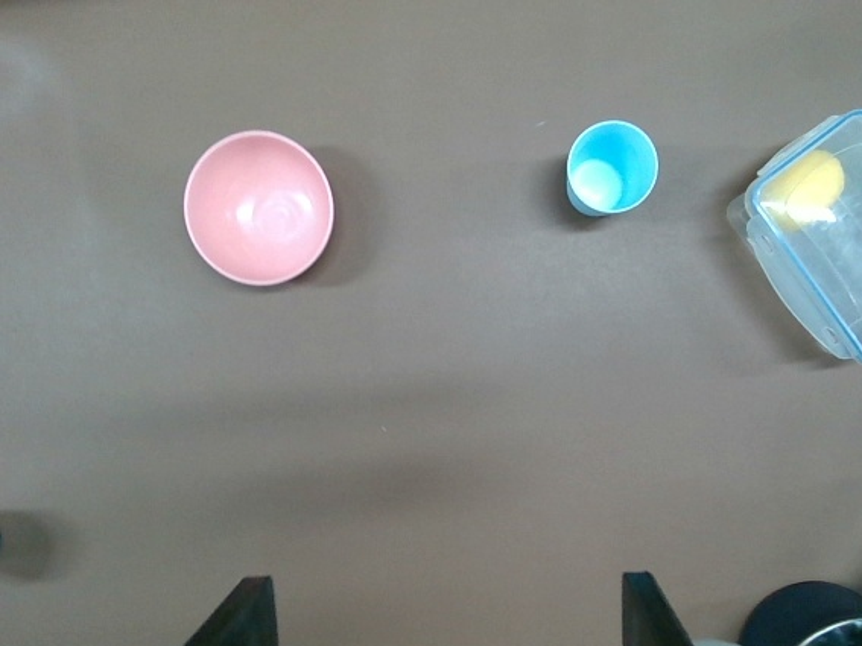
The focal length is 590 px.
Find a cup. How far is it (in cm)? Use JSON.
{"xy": [613, 160], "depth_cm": 55.3}
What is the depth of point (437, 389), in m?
0.586
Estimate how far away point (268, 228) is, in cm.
56.3
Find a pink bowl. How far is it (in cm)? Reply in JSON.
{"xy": [259, 205], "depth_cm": 55.8}
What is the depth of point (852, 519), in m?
0.596
